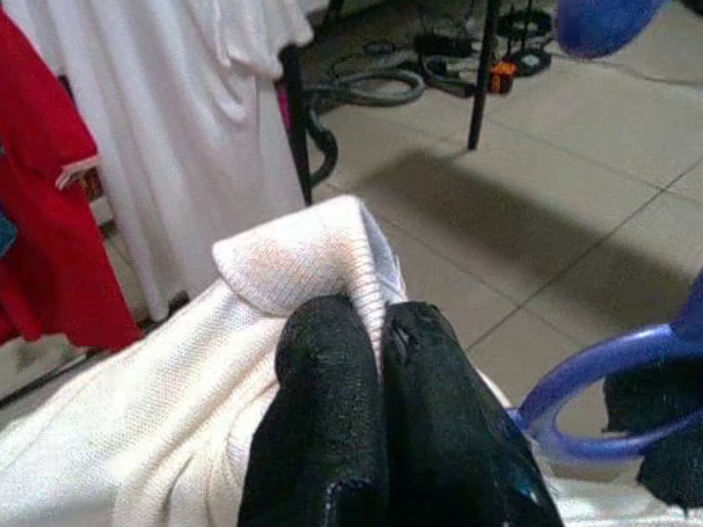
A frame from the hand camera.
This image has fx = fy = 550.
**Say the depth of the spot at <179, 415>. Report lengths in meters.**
0.115 meters

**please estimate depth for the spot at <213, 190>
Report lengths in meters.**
0.916 meters

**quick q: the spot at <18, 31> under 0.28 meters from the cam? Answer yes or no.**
no

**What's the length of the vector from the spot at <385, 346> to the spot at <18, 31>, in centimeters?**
64.1 centimeters

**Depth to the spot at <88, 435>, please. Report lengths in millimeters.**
122 millimeters

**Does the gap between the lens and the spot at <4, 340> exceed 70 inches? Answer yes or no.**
no

